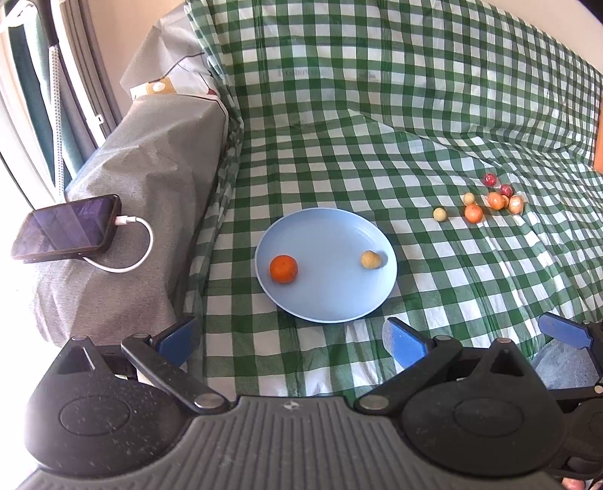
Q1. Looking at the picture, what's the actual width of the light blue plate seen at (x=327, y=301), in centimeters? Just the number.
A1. 19.9

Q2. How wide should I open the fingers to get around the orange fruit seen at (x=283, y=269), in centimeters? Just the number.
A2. 3.9

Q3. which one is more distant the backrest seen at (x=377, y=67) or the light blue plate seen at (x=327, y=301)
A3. backrest

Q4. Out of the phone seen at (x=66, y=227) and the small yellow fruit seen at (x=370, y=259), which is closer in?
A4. phone

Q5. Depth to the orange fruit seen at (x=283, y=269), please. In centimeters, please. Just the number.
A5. 36.9

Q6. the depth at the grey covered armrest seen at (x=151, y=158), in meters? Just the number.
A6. 0.338

